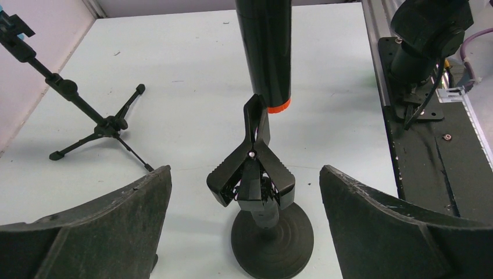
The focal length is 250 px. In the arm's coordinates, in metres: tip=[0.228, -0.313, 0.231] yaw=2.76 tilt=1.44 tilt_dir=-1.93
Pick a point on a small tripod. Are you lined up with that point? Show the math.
Small tripod: pixel (14, 27)
Going straight down, the gripper lands at: (246, 173)
Error right in the picture ≈ -0.264 m
Error up in the picture ≈ 0.194 m
Picture right, in the arm's axes = (cos(yaw), sin(yaw)) = (cos(2.76), sin(2.76)) = (-0.928, 0.372)
Picture up, in the arm's axes = (-sin(yaw), cos(yaw)) = (-0.372, -0.928)
Move = error right × picture right + error up × picture up = -0.264 × (-0.928, 0.372) + 0.194 × (-0.372, -0.928) = (0.173, -0.278) m
New position = tip + move = (0.228, -0.313) + (0.173, -0.278) = (0.401, -0.591) m
Length of the move = √(0.173² + (-0.278)²) = 0.327 m
Lined up (within 0.02 m)? 0.327 ≥ 0.02, so no
